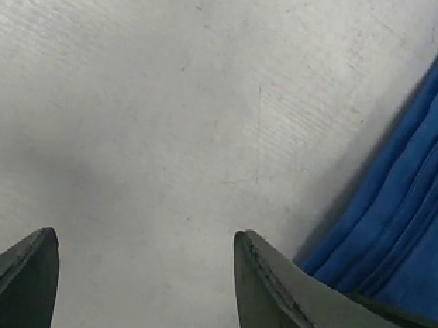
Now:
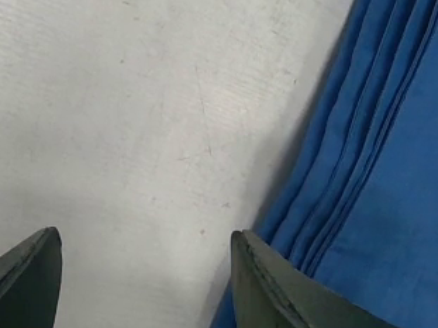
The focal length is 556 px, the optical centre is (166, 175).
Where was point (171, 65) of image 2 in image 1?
[233, 82]
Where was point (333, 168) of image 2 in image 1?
[386, 222]
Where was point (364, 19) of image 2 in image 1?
out of view
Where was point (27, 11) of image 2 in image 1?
[93, 0]
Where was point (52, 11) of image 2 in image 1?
[120, 4]
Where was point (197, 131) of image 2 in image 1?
[248, 156]
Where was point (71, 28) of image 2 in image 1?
[136, 25]
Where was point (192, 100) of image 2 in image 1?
[249, 123]
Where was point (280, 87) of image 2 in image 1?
[345, 125]
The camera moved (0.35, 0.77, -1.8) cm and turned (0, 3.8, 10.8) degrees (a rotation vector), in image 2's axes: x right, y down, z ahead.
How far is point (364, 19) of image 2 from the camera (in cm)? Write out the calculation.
Match in image 1: out of view, so can't triangulate
Depth: about 30.7 cm
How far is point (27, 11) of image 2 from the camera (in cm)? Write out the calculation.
Match in image 1: (93, 0)
Lens distortion: small
Corrected for the turn = (93, 0) rotated by (0, -3.8, -10.8) degrees = (23, 18)
Shift in y = 18 - 11 = 7 px, too small to triangulate
Depth: about 23.4 cm
